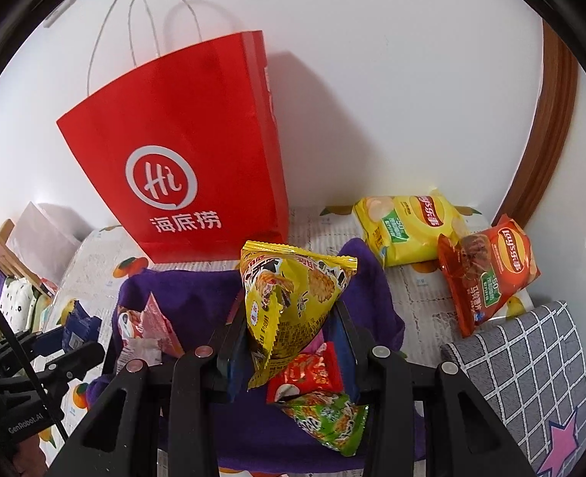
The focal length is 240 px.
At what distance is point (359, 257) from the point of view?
10.20 inches

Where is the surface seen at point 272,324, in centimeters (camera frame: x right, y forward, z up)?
(-0.7, 7.9, -3.0)

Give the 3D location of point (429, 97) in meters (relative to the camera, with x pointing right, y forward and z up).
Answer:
(0.187, 0.243, 0.197)

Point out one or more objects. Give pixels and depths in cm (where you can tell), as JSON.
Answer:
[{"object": "red chip bag", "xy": [486, 269], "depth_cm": 21.0}, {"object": "yellow triangular snack bag", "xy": [291, 296], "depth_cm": 8.4}, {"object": "yellow chip bag", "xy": [406, 224], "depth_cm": 27.6}, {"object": "grey checked cloth", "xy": [533, 373]}]

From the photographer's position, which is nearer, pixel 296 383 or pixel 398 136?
pixel 296 383

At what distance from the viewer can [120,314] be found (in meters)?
0.212

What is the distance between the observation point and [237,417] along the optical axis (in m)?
0.178

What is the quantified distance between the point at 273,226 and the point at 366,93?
211 mm

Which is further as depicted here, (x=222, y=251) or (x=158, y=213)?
(x=222, y=251)

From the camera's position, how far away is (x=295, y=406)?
6.23 inches

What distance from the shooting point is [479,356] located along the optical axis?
16.4 centimetres

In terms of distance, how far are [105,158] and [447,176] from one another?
49.1cm

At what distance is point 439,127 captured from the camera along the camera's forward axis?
0.274 meters

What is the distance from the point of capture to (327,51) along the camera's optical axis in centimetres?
21.5

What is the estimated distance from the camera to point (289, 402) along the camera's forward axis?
168 millimetres

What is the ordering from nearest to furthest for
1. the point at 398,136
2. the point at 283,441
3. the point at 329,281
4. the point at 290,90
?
1. the point at 329,281
2. the point at 283,441
3. the point at 290,90
4. the point at 398,136

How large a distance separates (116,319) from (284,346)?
0.269 metres

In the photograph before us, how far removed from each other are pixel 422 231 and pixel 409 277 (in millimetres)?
63
